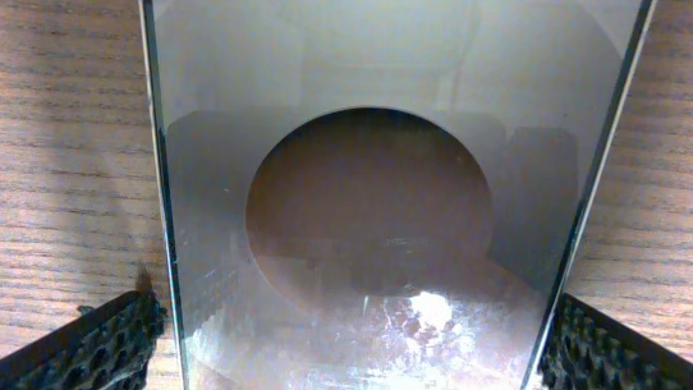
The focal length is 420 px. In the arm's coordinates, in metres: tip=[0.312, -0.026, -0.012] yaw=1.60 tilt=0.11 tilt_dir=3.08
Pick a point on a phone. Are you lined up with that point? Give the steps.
Phone: at (389, 76)
Spot straight below the gripper: (344, 317)
Error right in the image: about 0.007 m
Error up in the image: about 0.056 m
Image right, in the arm's axes = (cos(yaw), sin(yaw)) = (cos(1.60), sin(1.60)) = (-0.029, 1.000)
Image up, in the arm's axes = (-sin(yaw), cos(yaw)) = (-1.000, -0.029)
Move = error right * image right + error up * image up = 0.007 * (-0.029, 1.000) + 0.056 * (-1.000, -0.029) = (-0.056, 0.005) m
Goal = tip + move = (0.312, -0.026) + (-0.056, 0.005) = (0.256, -0.021) m
Distance to move = sqrt((-0.056)^2 + 0.005^2) = 0.056 m
Lined up (within 0.02 m)? 0.056 >= 0.02, so no
